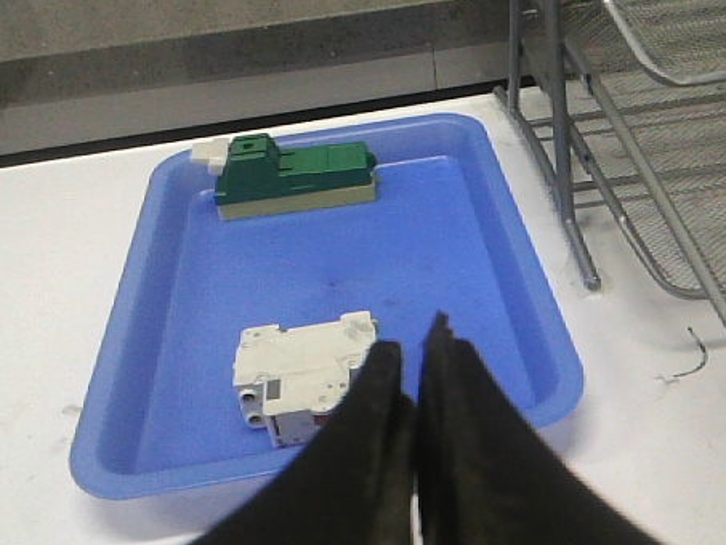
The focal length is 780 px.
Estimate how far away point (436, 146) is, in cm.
63.1
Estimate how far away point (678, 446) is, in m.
0.395
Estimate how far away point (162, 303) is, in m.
0.510
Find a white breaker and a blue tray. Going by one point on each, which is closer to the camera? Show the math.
White breaker: pixel (292, 372), depth: about 40.9 cm
Blue tray: pixel (443, 244), depth: about 54.3 cm
Compare the depths: 40.9 < 54.3
Closer to the camera: white breaker
